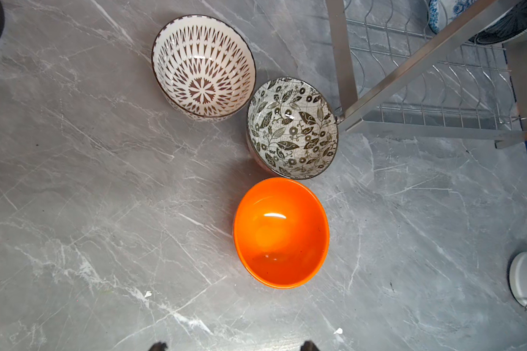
[INFO] the white lattice bowl seen at [202, 65] span across: 10.9 cm
[INFO] camera range to the orange bowl seen at [280, 233]: 31.3 cm
[INFO] range the orange bowl seen at [280, 233] to the black-and-white leaf bowl seen at [293, 127]: 13.6 cm
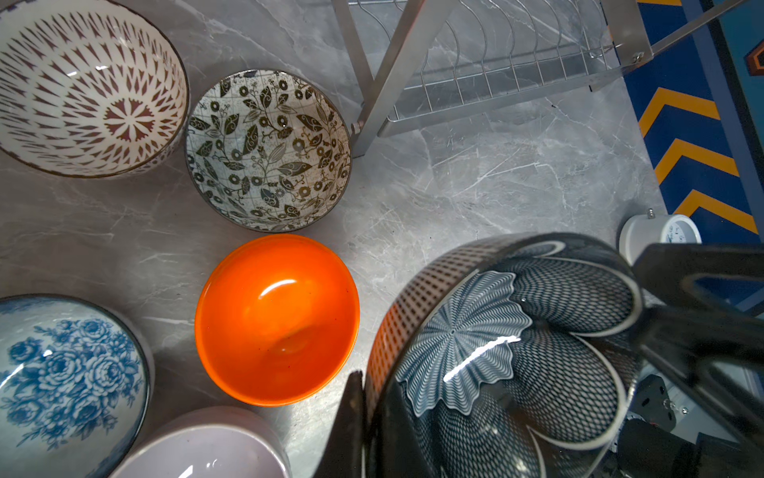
[INFO] the orange bowl seen at [277, 318] span across: 11.0 cm
[INFO] camera range to the orange bowl seen at [277, 318]: 22.7 cm
